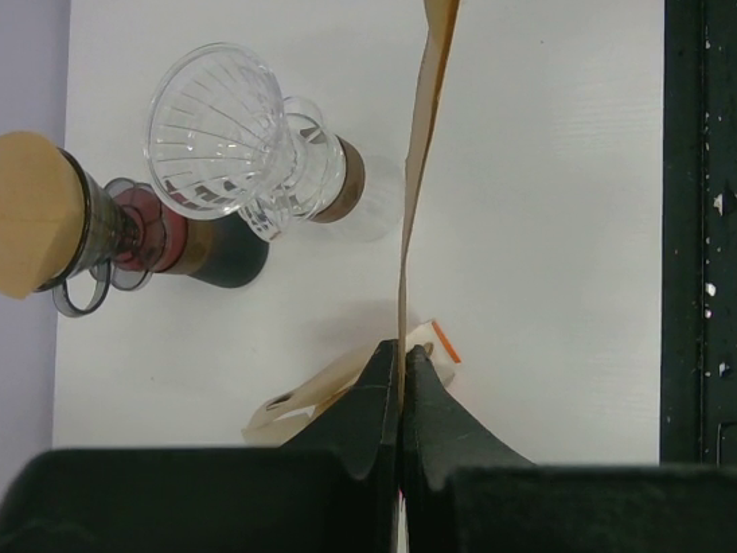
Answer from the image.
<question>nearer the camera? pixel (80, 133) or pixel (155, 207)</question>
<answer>pixel (155, 207)</answer>
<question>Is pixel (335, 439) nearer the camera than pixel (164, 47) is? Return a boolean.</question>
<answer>True</answer>
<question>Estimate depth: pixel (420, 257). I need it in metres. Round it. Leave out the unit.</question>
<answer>0.48</answer>
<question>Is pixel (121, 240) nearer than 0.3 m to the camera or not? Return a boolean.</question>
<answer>False</answer>
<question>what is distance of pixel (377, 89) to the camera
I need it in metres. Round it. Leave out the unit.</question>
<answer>0.51</answer>
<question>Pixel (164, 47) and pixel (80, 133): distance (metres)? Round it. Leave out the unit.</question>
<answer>0.17</answer>
